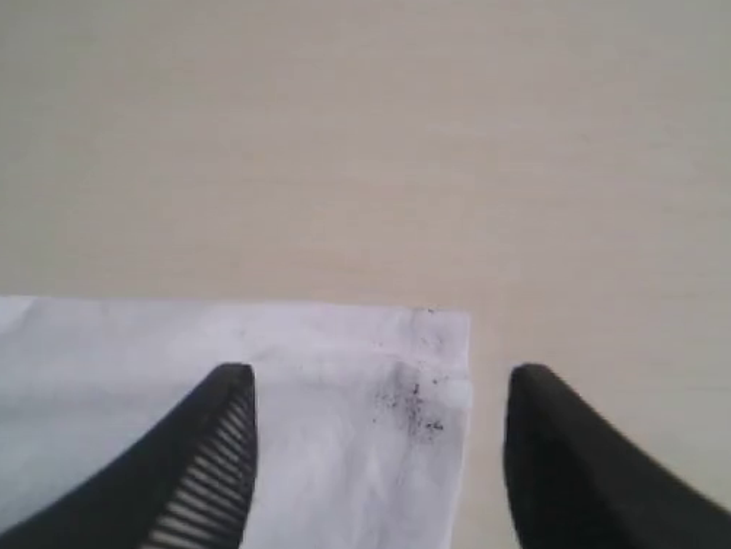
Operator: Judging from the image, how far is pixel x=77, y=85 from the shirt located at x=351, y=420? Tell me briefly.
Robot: Around 21 centimeters.
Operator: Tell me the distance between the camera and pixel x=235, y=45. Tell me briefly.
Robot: Around 34 centimeters.
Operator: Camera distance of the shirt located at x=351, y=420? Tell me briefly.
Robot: Somewhere near 25 centimeters.
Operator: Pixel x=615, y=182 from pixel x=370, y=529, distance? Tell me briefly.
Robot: About 16 centimeters, straight-line.
